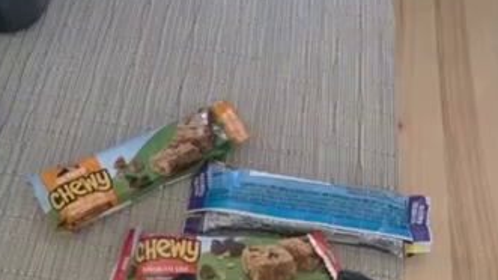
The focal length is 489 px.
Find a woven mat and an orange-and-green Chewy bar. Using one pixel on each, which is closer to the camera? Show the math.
Woven mat: pixel (173, 23), depth ~ 32.0 cm
Orange-and-green Chewy bar: pixel (143, 169), depth ~ 25.4 cm
Depths: 25.4 < 32.0
Closer: orange-and-green Chewy bar
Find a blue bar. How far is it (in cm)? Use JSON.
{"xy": [311, 207], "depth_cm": 25.2}
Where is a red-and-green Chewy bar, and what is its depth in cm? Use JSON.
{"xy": [225, 264], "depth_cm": 23.5}
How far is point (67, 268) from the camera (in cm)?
24.5
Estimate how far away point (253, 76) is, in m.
0.309
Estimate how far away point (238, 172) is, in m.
0.257
